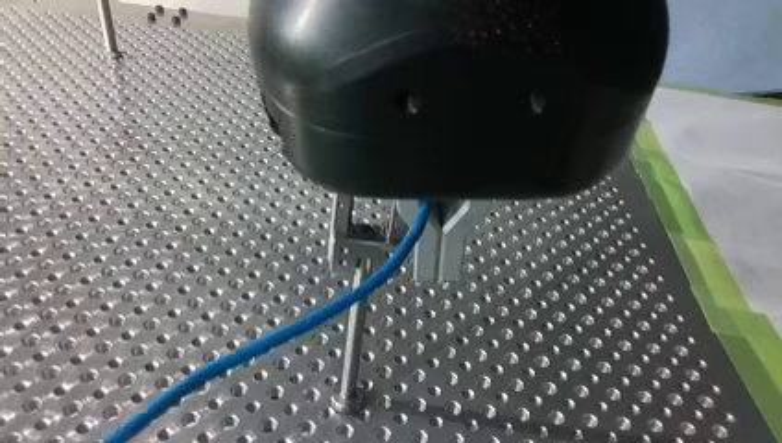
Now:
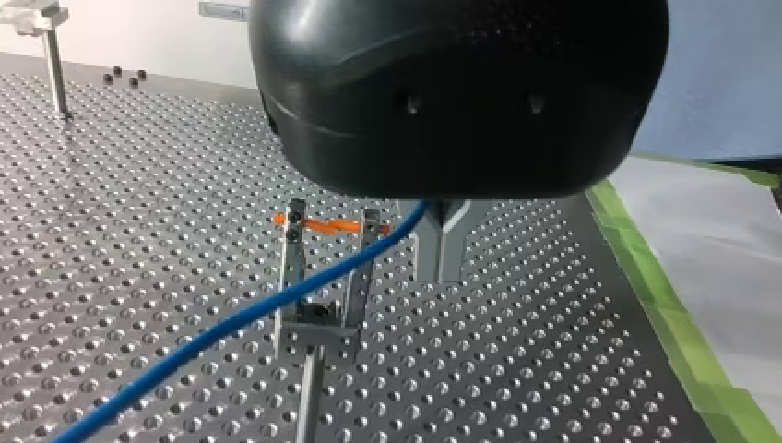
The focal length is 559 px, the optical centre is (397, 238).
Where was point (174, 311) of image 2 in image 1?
[231, 236]
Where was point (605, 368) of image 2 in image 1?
[629, 292]
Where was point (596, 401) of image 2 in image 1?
[618, 322]
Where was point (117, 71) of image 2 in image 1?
[159, 9]
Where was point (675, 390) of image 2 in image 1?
[695, 313]
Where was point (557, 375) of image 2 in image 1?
[582, 298]
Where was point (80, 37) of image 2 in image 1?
out of view
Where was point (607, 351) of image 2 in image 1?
[632, 277]
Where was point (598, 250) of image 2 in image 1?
[629, 183]
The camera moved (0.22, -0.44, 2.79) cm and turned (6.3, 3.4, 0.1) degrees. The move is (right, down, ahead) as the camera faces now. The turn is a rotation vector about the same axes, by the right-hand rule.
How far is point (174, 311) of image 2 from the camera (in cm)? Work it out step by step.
Match in image 1: (231, 236)
Lens distortion: small
Without the rotation = (231, 236) rotated by (-6.3, -3.4, -0.1) degrees = (193, 299)
Shift in x = 193 - 174 = 19 px
Pixels from centre = 193 - 397 = -204 px
Depth = (focal length × move right - pixels from centre × move ahead) / shift = (559 × 0.22 - (-204) × 2.79) / 19 = (122.98 - (-569.16)) / 19 = 692.14 / 19 = 36.4 cm
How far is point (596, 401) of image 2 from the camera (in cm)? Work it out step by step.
Match in image 1: (618, 322)
Lens distortion: small
Without the rotation = (618, 322) rotated by (-6.3, -3.4, -0.1) degrees = (585, 383)
Shift in y = 383 - 401 = -18 px
Pixels from centre = 383 - 238 = 145 px
Depth = (focal length × move down - pixels from centre × move ahead) / shift = (559 × (-0.44) - 145 × 2.79) / (-18) = (-245.96 - 404.55) / (-18) = -650.51 / (-18) = 36.1 cm
